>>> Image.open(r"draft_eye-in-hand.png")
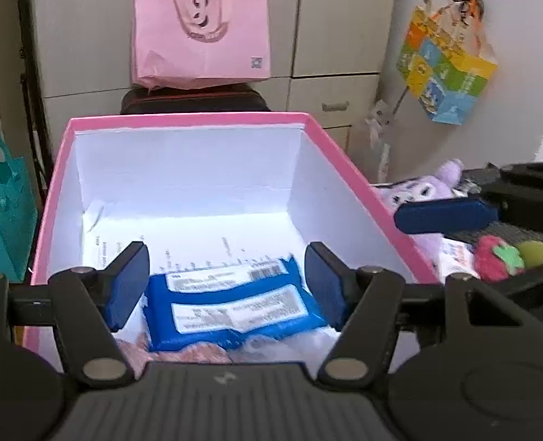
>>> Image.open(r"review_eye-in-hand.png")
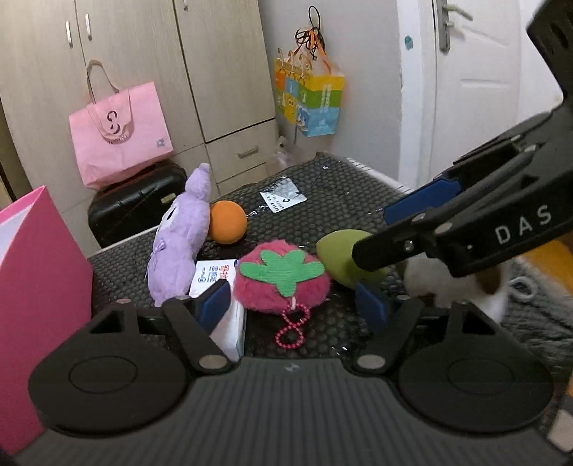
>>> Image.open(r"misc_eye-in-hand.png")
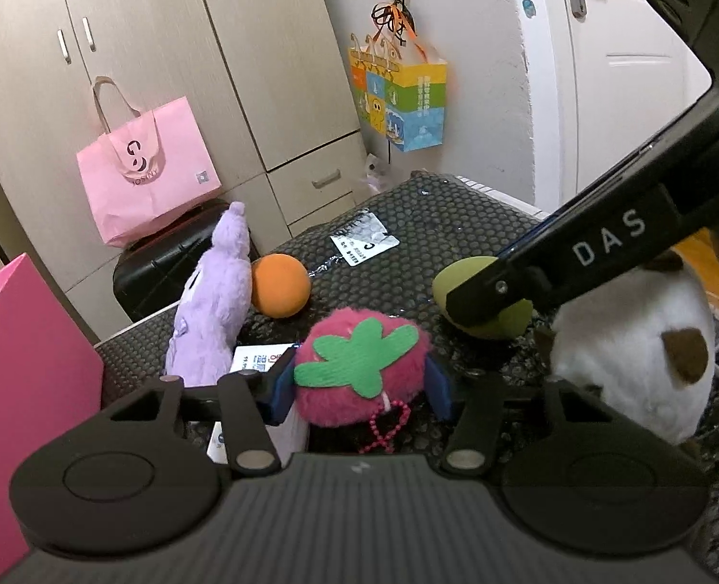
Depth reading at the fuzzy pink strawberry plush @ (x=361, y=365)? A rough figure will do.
14 centimetres

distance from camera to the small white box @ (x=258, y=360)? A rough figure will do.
17 centimetres

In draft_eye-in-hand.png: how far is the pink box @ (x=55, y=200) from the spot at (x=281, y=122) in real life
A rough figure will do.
20 centimetres

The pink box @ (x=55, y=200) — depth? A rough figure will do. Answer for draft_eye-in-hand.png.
23 centimetres

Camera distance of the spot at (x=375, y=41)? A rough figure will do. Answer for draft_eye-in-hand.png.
119 centimetres

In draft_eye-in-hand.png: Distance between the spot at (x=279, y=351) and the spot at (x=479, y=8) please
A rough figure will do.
96 centimetres

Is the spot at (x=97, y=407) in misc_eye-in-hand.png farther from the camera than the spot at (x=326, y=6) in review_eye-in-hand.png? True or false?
false

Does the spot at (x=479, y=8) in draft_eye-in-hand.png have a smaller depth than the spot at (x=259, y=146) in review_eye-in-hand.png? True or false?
true

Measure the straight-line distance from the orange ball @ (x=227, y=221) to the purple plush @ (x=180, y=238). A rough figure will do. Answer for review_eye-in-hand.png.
5 centimetres

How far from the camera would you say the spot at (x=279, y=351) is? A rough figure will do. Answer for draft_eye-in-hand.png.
25 centimetres

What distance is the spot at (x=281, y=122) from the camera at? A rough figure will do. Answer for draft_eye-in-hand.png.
35 centimetres

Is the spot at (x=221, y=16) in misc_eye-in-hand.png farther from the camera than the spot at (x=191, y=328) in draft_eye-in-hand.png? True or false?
true

